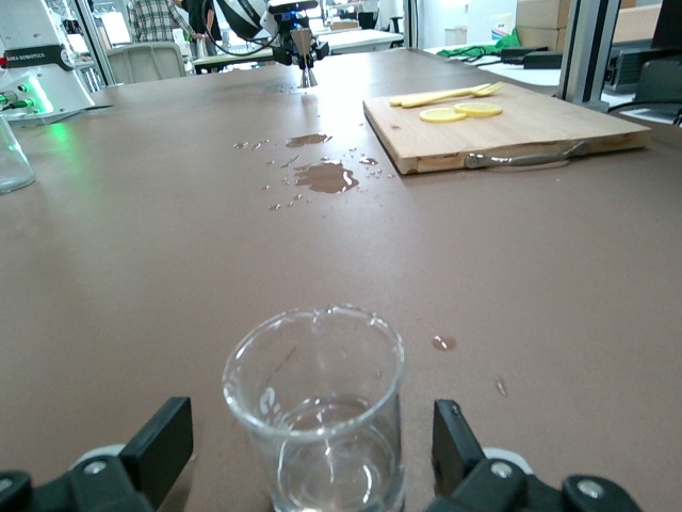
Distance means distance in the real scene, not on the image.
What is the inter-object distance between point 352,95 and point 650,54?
1.565 feet

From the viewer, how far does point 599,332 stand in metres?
0.19

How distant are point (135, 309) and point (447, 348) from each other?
179 millimetres

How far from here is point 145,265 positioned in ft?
0.96

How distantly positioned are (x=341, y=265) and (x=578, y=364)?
0.14 meters

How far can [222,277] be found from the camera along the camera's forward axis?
10.41 inches

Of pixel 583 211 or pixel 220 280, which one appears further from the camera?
pixel 583 211

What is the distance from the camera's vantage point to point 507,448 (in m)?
0.14

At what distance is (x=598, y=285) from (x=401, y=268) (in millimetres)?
106

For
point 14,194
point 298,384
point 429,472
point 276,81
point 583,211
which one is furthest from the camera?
point 276,81

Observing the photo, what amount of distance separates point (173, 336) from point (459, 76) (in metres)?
0.86

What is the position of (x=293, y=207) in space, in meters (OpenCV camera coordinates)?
(-0.043, -0.043, 0.353)

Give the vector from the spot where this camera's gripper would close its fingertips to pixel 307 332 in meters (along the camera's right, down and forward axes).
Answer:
(-0.008, -0.022, 0.046)

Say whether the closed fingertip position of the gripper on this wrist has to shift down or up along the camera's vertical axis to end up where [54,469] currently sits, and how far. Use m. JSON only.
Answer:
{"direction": "down", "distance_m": 0.021}

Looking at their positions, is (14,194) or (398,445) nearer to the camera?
(398,445)

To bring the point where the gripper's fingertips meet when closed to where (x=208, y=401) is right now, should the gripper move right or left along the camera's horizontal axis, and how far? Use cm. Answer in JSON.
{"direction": "left", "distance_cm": 4.7}

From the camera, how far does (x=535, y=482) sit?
0.10m

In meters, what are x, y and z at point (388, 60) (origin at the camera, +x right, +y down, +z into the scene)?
(0.143, -0.630, 1.310)

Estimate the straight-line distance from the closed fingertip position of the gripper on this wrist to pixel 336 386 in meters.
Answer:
0.01

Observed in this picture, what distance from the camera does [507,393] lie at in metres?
0.16

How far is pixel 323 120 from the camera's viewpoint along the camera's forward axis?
0.64 metres

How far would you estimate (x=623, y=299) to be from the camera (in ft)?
0.67

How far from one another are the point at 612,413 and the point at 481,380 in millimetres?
47

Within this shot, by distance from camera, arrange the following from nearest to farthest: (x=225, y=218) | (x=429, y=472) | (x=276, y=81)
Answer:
(x=429, y=472), (x=225, y=218), (x=276, y=81)

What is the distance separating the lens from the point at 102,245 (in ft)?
1.07

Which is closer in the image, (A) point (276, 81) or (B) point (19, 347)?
(B) point (19, 347)

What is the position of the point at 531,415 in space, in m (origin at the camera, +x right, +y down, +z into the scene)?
(0.071, 0.059, 0.154)
